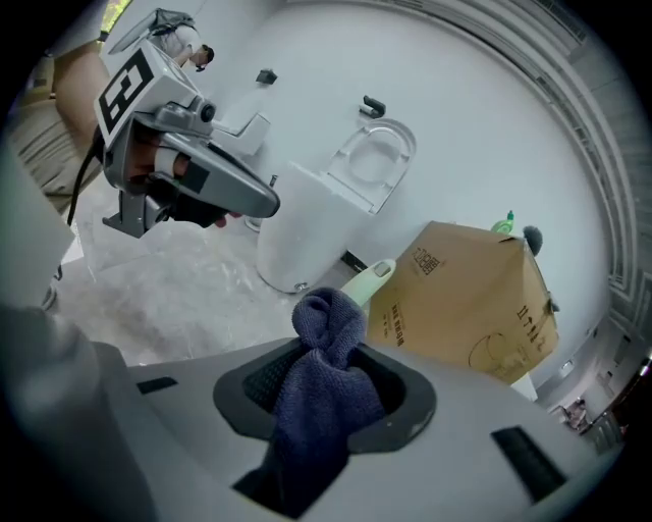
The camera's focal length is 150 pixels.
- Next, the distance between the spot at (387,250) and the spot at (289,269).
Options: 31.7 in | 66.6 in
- 31.7 in
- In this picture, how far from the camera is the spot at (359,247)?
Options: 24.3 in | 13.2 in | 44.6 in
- 44.6 in
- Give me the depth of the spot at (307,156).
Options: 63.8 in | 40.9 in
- 40.9 in
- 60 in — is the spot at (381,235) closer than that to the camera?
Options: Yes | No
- Yes
